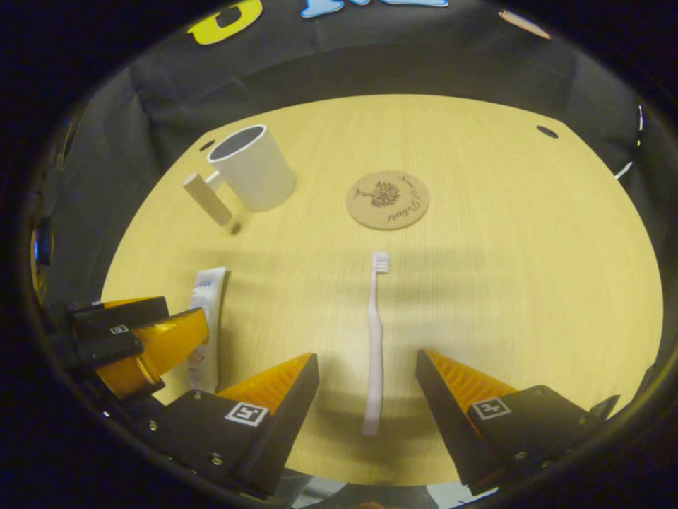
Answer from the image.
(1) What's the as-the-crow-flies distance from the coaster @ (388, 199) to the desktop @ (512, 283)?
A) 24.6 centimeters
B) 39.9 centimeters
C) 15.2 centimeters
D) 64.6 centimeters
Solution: C) 15.2 centimeters
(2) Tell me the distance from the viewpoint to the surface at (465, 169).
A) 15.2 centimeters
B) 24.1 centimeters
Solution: B) 24.1 centimeters
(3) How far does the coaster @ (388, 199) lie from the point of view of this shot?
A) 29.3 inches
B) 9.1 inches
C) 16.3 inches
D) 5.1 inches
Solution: B) 9.1 inches
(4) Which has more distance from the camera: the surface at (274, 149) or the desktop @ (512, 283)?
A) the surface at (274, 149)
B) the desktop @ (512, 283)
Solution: A) the surface at (274, 149)
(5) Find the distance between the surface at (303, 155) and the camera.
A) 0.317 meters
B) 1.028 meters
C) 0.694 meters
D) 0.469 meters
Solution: A) 0.317 meters
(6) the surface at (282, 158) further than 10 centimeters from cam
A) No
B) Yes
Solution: B) Yes
